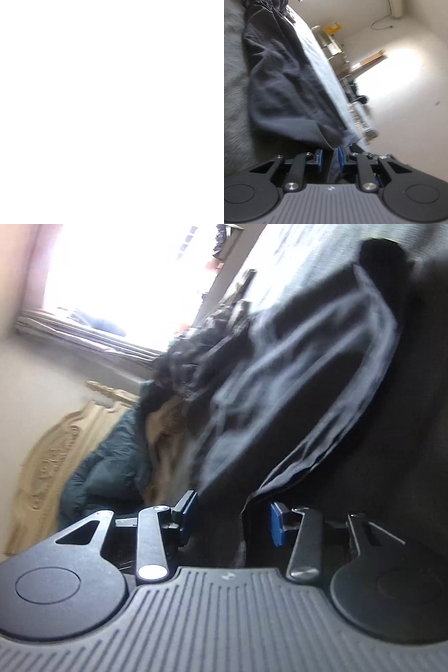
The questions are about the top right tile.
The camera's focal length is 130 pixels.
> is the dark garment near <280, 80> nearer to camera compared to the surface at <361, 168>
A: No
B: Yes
A
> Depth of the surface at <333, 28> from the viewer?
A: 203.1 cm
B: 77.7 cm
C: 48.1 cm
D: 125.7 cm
A
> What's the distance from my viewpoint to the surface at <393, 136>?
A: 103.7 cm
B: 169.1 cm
B
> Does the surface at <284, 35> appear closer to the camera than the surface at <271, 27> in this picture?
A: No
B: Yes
A
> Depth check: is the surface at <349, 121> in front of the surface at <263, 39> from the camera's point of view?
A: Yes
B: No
B
